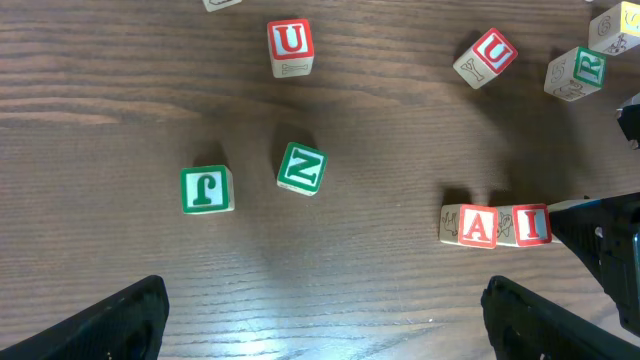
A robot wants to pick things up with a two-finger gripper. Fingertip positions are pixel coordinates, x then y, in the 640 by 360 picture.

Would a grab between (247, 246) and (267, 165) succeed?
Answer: No

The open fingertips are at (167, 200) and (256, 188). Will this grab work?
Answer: Yes

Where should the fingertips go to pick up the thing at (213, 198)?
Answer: [[174, 194], [248, 190]]

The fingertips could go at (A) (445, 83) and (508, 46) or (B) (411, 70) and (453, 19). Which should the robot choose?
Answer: A

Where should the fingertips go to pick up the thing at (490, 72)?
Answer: [[462, 41], [500, 80]]

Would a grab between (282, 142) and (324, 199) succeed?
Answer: Yes

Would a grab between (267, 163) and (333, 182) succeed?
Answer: Yes

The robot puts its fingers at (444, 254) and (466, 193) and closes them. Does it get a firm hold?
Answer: Yes

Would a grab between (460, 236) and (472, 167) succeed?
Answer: No

